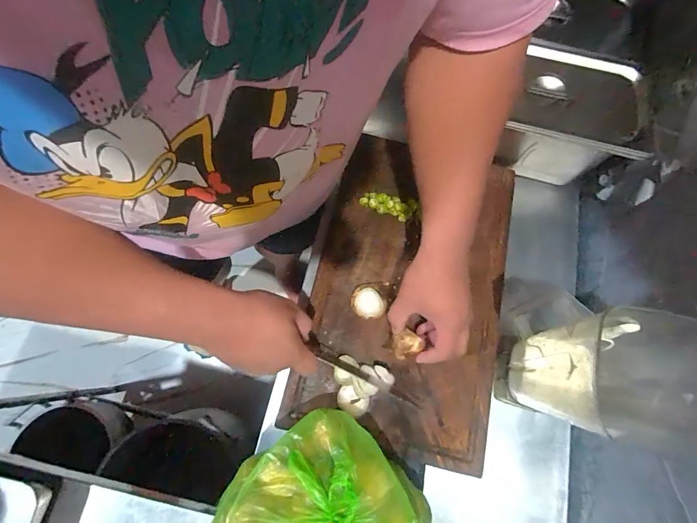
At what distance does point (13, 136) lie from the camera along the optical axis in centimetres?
17.8

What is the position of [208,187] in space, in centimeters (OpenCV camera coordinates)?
(-12.0, -6.4, 28.6)

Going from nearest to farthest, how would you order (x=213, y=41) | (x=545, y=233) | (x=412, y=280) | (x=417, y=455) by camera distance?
(x=213, y=41) → (x=412, y=280) → (x=417, y=455) → (x=545, y=233)

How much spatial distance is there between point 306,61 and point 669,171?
54.0 cm

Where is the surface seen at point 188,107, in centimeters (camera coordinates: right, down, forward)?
(-10.3, -9.9, 21.4)

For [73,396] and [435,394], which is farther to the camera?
[73,396]

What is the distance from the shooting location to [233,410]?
3.939 feet

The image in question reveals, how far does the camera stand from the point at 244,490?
36.5cm

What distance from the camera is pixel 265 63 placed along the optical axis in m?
0.20

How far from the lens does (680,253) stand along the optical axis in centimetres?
42.9

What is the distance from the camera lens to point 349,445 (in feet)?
1.28

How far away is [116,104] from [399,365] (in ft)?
1.49

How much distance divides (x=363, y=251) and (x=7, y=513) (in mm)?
625

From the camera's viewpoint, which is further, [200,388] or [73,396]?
[200,388]

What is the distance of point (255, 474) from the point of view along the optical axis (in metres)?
0.38

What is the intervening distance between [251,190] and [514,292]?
0.50 m

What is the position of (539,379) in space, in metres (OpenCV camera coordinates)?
(0.244, 0.151, 0.425)

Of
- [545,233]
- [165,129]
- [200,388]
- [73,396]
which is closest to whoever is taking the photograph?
[165,129]

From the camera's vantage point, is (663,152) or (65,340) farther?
(65,340)

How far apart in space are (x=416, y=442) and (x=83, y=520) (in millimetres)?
470

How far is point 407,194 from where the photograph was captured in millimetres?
572

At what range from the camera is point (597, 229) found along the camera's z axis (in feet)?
1.87

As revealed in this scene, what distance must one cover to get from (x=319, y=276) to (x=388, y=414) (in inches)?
9.11
